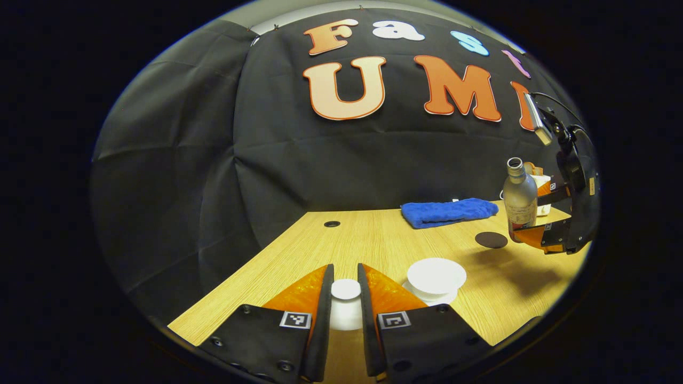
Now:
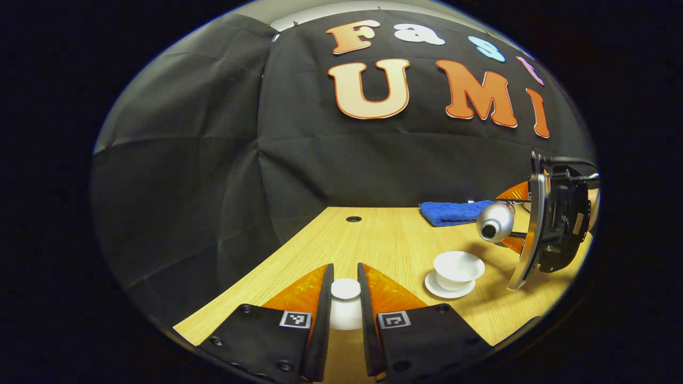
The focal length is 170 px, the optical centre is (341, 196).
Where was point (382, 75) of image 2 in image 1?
[357, 74]
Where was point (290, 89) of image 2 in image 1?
[265, 94]
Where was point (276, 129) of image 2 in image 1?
[252, 134]
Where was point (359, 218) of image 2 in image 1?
[338, 223]
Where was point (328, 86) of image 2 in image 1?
[303, 88]
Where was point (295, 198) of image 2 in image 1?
[274, 204]
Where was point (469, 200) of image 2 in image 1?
[454, 199]
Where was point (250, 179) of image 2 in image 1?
[227, 186]
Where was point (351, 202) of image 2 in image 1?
[331, 206]
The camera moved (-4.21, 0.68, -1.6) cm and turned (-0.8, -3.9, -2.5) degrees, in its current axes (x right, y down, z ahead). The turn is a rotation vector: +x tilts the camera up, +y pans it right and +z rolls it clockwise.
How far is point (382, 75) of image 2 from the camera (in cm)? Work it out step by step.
In image 1: (357, 74)
Lens distortion: too large to triangulate
Estimated depth ≈ 49.5 cm
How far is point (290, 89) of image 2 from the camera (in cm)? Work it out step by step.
In image 1: (265, 94)
Lens distortion: too large to triangulate
Estimated depth ≈ 57.3 cm
